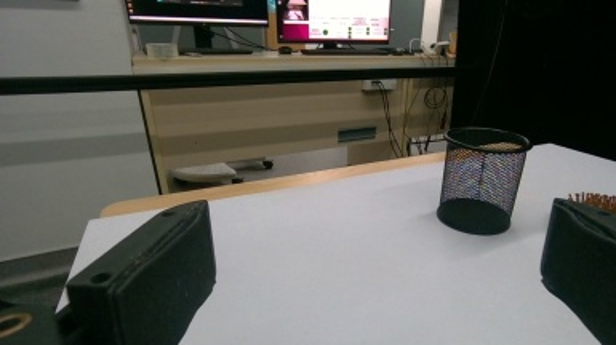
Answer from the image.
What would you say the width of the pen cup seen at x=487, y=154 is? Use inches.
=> ~2.9 inches
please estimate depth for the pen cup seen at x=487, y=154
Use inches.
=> ~13.2 inches
